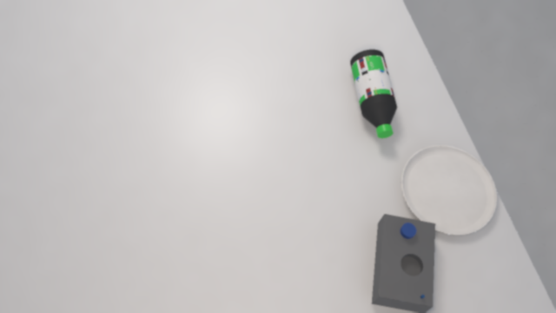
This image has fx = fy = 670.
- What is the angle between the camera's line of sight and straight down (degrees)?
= 29
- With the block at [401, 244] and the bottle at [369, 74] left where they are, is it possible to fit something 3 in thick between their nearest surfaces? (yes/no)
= Yes
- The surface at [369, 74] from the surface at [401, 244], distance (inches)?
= 13
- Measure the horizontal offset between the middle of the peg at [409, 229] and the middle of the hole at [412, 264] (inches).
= 2
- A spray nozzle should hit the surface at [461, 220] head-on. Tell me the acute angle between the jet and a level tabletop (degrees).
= 90
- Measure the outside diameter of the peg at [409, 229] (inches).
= 1
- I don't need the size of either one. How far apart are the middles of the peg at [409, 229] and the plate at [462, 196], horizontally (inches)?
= 6
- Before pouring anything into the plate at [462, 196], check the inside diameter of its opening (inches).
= 7
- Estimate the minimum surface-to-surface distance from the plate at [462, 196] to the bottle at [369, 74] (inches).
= 2
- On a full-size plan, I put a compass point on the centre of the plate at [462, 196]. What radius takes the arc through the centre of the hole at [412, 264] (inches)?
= 7
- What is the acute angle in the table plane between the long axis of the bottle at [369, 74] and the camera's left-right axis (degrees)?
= 82
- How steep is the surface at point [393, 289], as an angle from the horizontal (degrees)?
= 0
